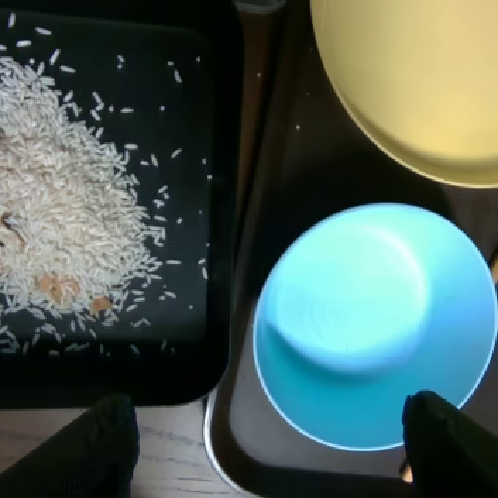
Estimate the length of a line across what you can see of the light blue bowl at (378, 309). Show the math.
Physical size ≈ 12.0 cm
Edge pixels: (265, 393), (481, 257)
Apparent size = √((481 - 265)² + (393 - 257)²) = 255 px
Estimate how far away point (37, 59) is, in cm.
21.2
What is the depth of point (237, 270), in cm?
24.1
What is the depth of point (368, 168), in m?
0.25
